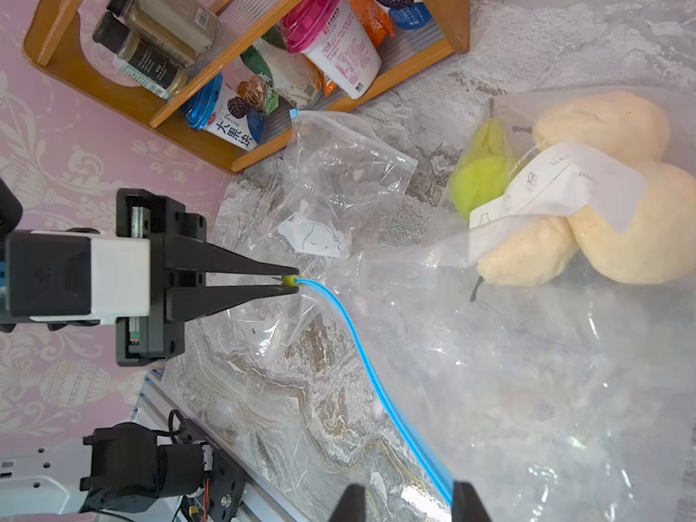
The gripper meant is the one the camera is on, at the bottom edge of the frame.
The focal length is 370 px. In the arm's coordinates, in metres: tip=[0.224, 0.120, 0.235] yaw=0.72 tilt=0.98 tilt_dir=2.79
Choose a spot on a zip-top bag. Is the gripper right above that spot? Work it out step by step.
Zip-top bag: at (561, 398)
Going straight down, the gripper lands at: (586, 466)
Offset right in the image ≈ -0.012 m
Offset up in the image ≈ 0.045 m
Image right, in the arm's axes = (cos(yaw), sin(yaw)) = (cos(0.72), sin(0.72)) = (0.752, 0.659)
Image up, in the arm's axes = (-sin(yaw), cos(yaw)) = (-0.659, 0.752)
Move = offset right · image right + offset up · image up = -0.012 · (0.752, 0.659) + 0.045 · (-0.659, 0.752) = (-0.039, 0.026) m
New position = tip + move = (0.224, 0.120) + (-0.039, 0.026) = (0.185, 0.146) m
Distance to move = √((-0.039)² + 0.026²) = 0.047 m
Lined up (within 0.02 m)? 0.047 ≥ 0.02, so no
